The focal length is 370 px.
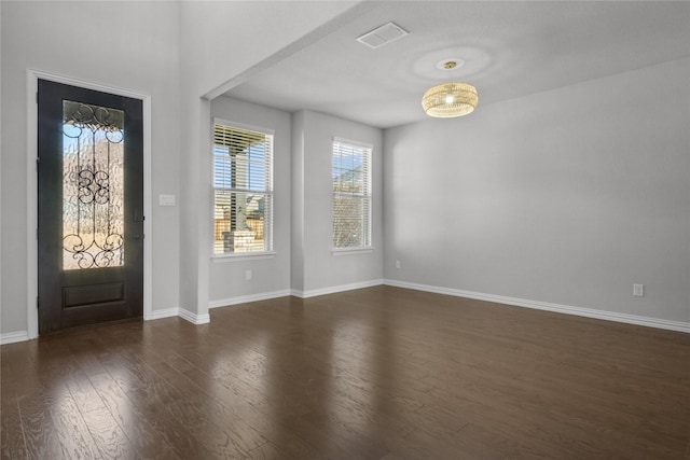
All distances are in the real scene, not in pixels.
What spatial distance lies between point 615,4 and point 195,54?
12.9 ft

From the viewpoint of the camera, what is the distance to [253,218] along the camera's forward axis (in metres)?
5.21

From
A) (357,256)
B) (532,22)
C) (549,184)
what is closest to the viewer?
(532,22)

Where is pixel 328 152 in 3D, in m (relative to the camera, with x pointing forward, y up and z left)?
(5.76, 1.22, 0.26)

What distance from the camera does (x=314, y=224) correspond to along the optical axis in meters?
5.58

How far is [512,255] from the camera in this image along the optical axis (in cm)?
504

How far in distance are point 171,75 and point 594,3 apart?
423cm

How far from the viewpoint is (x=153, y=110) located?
416cm

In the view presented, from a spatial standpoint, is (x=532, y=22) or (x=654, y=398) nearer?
(x=654, y=398)

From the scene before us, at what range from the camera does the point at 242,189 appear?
5047 millimetres

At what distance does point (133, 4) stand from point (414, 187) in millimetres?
4487

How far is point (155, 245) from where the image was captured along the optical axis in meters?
4.16

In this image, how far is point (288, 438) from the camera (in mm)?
1850

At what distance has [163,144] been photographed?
13.9 ft

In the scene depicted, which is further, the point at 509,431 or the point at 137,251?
the point at 137,251

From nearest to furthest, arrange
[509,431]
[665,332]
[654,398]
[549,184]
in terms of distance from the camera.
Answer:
[509,431]
[654,398]
[665,332]
[549,184]

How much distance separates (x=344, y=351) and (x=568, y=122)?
3.90 metres

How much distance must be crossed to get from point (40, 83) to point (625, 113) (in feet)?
20.0

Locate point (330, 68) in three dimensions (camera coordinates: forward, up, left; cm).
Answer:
(400, 176, 16)

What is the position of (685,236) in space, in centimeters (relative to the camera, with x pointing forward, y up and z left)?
(380, -7, -353)

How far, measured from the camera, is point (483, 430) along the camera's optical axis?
6.38 ft

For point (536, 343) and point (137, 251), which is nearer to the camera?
point (536, 343)

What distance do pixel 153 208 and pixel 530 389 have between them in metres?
4.03
